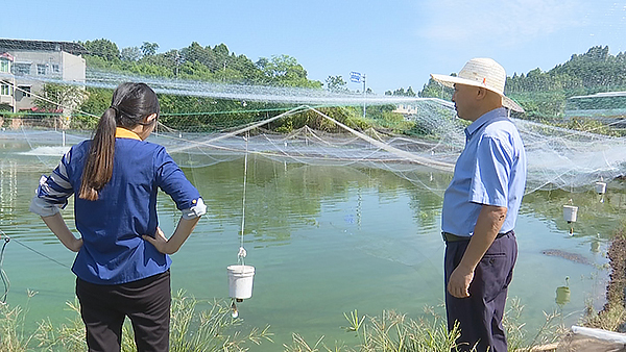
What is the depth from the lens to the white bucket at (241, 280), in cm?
310.5
